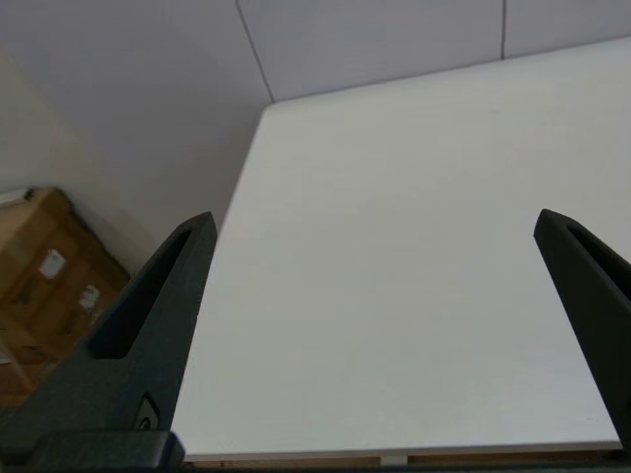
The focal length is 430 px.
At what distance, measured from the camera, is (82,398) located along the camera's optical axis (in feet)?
0.228

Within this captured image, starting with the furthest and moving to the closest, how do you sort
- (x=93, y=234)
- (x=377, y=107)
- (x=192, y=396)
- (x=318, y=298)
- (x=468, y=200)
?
(x=93, y=234) > (x=377, y=107) > (x=468, y=200) > (x=318, y=298) > (x=192, y=396)

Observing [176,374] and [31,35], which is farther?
[31,35]

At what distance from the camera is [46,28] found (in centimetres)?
72.2

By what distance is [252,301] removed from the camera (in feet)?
1.494

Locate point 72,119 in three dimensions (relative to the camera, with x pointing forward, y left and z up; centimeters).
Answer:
(84.2, 45.8, 22.2)

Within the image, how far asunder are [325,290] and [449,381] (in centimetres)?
15.5

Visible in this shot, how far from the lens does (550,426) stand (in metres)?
0.292

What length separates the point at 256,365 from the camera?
399 millimetres

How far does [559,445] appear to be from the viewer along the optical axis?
0.934ft

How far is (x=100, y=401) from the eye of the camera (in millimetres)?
69

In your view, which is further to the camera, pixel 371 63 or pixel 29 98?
pixel 29 98

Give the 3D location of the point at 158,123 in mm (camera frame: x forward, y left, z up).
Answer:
(831, 295, 215)

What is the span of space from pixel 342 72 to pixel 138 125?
40.7 cm

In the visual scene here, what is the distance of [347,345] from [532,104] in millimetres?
435

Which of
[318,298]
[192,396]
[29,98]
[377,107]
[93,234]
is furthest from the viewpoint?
[93,234]

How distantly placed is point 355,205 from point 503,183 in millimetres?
176

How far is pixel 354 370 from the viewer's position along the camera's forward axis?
14.45 inches

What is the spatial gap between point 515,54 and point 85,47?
0.711 meters

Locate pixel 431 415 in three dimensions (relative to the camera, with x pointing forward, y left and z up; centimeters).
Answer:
(32.2, -9.1, -14.0)

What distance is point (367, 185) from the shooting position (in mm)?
540

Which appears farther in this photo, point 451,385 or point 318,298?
point 318,298

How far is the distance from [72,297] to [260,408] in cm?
90.5
